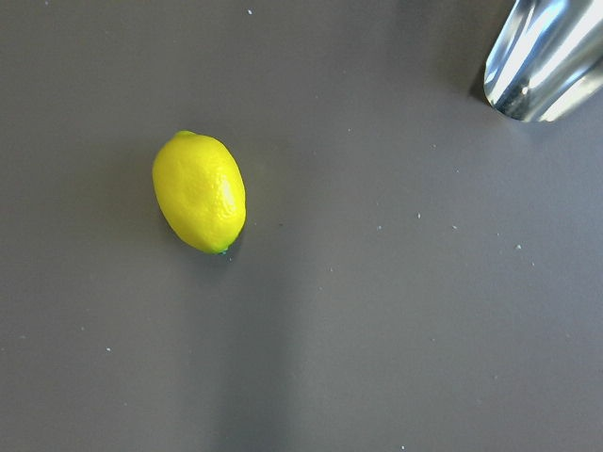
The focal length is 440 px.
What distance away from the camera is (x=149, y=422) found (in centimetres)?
38.4

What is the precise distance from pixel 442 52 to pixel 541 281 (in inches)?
7.77

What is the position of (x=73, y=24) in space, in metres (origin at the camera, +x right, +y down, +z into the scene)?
(-0.188, -0.164, 0.355)

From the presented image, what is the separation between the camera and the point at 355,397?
14.51 inches

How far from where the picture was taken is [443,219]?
1.145ft

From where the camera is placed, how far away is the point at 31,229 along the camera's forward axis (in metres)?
0.37

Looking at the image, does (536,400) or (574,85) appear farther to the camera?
(536,400)

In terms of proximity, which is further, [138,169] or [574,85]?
[138,169]

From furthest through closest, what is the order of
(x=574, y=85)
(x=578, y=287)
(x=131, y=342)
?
(x=131, y=342) > (x=578, y=287) > (x=574, y=85)

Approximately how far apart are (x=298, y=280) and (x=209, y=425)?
0.497 feet

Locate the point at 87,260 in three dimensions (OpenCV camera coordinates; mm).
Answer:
(-185, 31, 373)

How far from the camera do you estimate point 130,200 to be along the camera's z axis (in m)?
0.37

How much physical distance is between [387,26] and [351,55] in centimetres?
3.4

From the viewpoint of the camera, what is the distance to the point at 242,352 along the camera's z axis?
1.220 feet

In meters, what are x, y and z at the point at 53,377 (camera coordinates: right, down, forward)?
(-0.222, 0.136, 0.386)

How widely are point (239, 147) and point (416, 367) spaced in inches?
9.20

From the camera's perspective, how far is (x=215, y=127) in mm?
355

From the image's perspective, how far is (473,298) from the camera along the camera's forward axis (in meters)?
0.35

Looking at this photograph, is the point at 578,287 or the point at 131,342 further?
the point at 131,342

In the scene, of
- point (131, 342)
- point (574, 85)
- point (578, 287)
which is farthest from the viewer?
point (131, 342)

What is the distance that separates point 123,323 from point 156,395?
69 millimetres

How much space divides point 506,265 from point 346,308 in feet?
0.44

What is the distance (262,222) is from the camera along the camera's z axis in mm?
360
